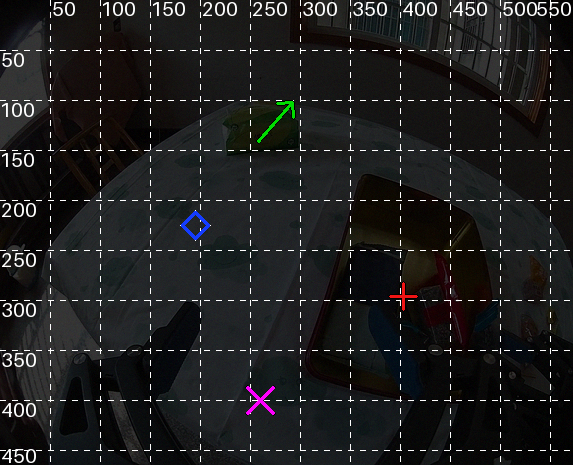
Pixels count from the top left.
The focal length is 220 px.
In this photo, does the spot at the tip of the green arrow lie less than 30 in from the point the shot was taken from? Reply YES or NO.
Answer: NO
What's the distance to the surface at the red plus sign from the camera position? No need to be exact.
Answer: 8 in
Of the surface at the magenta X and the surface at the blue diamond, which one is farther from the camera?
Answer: The surface at the blue diamond
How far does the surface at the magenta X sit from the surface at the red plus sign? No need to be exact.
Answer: 7 in
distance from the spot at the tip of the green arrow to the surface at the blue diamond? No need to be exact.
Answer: 48 in
